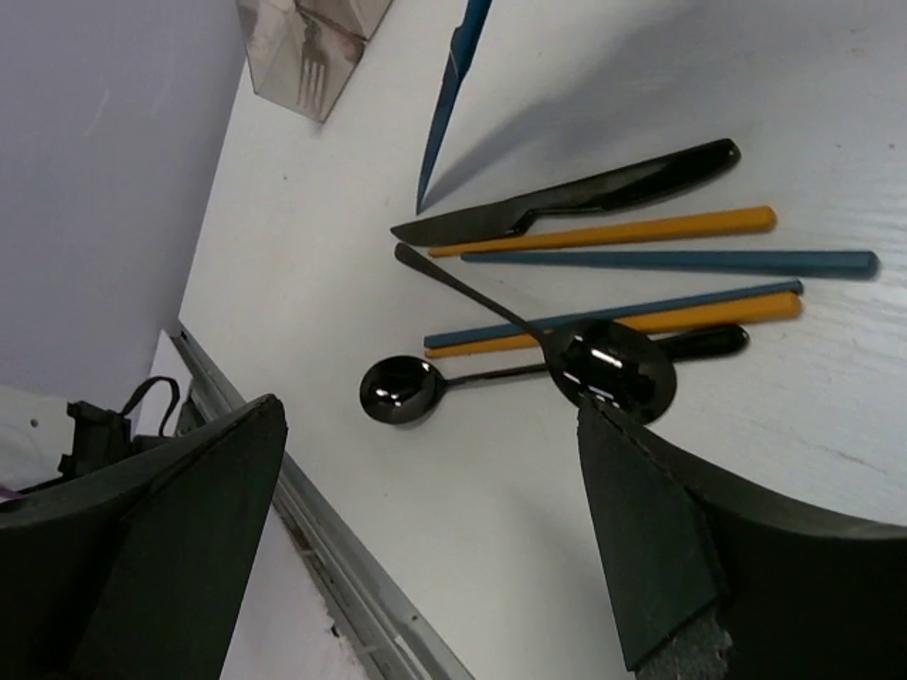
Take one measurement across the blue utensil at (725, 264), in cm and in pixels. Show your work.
Real size ≈ 14.2 cm
Opposite edges: (522, 264), (877, 264)
Apparent size = 877 − 522 = 355 px
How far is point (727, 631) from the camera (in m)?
0.070
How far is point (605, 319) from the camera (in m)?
0.222
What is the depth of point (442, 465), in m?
0.291
